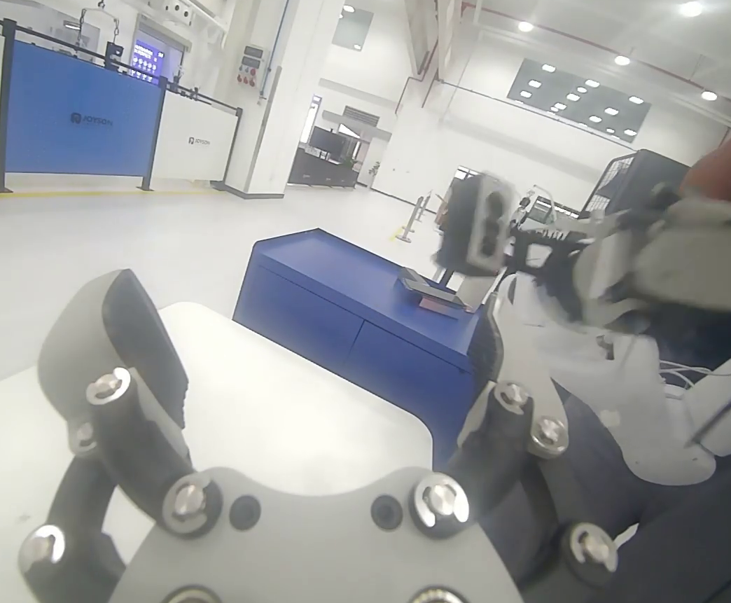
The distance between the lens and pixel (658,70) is 549.5 cm.
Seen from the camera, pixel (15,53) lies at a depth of 177.2 cm.
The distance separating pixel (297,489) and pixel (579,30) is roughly 752.3 cm.
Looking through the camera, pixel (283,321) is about 78.3 cm away.
